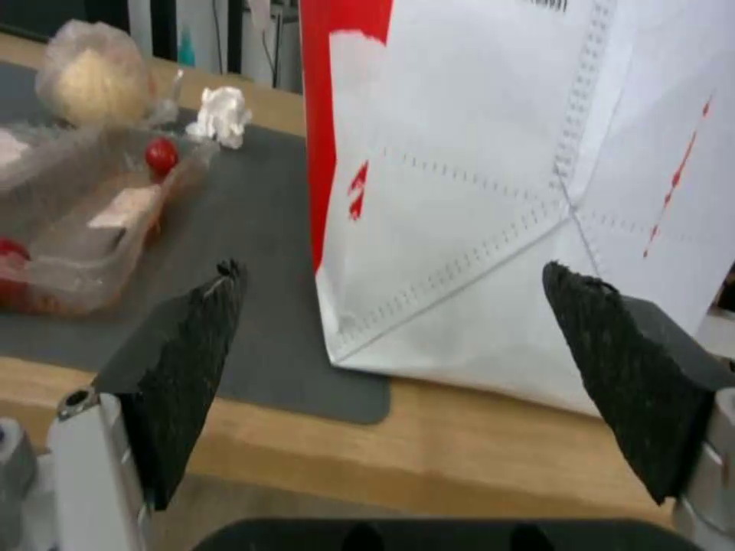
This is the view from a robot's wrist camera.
pixel (316, 118) depth estimate = 0.213 m
pixel (119, 276) depth estimate = 0.207 m
pixel (398, 31) depth estimate = 0.162 m
pixel (397, 272) depth estimate = 0.194 m
